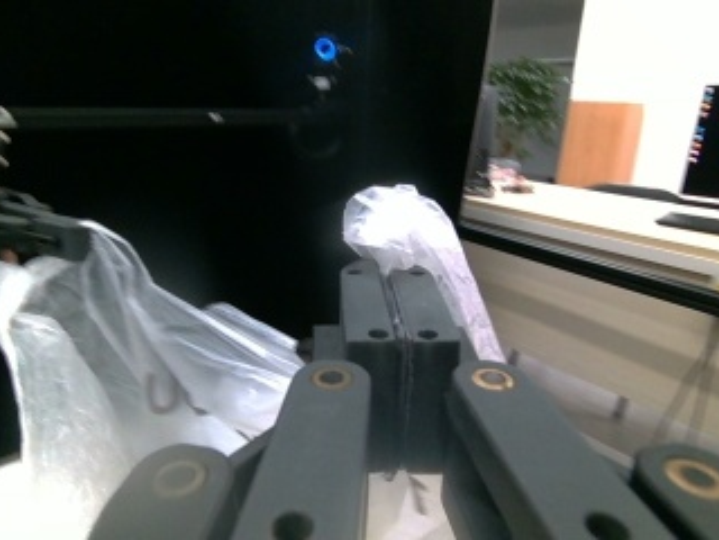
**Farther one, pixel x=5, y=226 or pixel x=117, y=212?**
pixel x=117, y=212

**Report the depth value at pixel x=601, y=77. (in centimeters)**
337 centimetres

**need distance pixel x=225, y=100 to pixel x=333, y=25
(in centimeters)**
39 centimetres

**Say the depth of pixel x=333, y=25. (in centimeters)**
142 centimetres

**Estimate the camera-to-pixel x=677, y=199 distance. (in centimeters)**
177 centimetres

